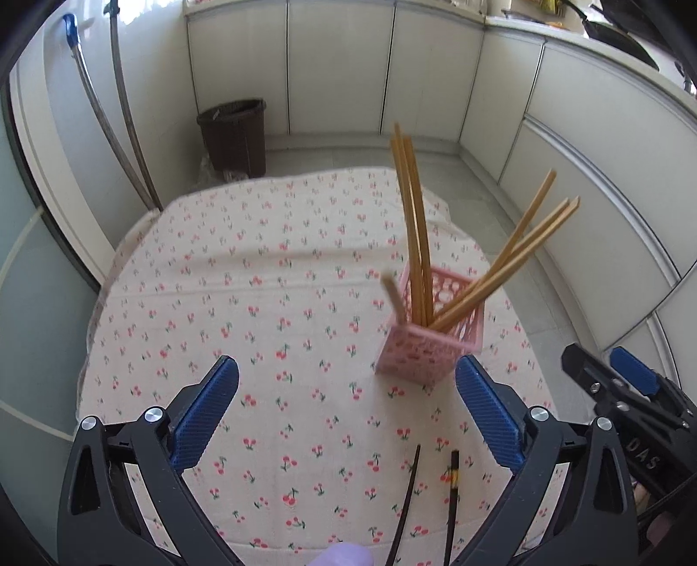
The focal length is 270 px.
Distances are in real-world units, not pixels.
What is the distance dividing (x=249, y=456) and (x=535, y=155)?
40.43 inches

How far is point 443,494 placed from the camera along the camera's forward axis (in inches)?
7.53

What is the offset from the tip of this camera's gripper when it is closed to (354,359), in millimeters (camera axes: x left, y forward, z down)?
(-6, 150, 45)

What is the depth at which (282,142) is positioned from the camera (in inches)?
41.57

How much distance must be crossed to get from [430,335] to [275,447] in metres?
0.179

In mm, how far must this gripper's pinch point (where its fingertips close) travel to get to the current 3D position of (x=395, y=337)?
91

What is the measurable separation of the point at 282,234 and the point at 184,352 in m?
0.211

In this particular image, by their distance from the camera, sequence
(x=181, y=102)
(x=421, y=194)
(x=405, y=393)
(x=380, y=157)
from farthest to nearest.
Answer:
(x=380, y=157) > (x=181, y=102) > (x=405, y=393) > (x=421, y=194)

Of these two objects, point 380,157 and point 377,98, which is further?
point 380,157

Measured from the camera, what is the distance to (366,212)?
420 mm

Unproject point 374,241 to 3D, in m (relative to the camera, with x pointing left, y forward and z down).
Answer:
(-0.037, 0.376, -0.060)

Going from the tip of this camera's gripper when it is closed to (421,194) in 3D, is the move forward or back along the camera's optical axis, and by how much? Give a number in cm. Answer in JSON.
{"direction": "forward", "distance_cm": 7.5}

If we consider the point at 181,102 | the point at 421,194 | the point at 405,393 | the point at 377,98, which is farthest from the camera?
the point at 377,98

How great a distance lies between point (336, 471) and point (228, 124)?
925 mm

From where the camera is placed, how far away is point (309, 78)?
2.710 ft

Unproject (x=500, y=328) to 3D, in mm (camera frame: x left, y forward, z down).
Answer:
(-199, 310, 58)

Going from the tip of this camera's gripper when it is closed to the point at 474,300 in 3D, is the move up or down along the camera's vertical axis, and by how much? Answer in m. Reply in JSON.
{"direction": "up", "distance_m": 0.022}

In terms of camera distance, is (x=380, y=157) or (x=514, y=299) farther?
(x=380, y=157)

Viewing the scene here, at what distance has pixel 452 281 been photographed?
0.768 ft

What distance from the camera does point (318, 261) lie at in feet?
1.167

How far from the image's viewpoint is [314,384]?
10.30 inches

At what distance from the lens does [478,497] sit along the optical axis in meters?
0.185

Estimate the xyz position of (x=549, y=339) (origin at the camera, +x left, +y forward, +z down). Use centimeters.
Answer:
(-56.7, 59.0, 15.4)

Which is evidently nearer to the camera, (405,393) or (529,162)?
(405,393)

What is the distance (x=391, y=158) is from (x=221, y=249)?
0.981 metres

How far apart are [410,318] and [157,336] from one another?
30.4 cm

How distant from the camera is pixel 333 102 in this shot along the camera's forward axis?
928mm
